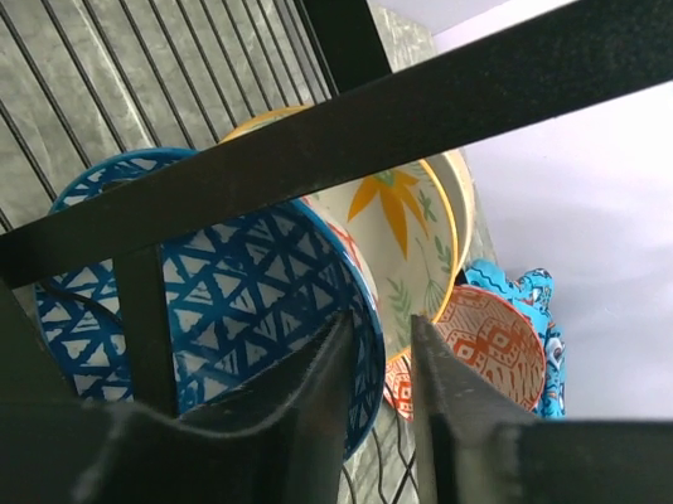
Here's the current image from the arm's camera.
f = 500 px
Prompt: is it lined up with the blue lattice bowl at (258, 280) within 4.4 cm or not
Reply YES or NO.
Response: NO

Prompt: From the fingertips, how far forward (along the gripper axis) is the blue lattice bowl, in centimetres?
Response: 4

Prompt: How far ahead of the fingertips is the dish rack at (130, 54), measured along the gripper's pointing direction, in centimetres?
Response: 14

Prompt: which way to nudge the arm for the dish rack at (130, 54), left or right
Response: left

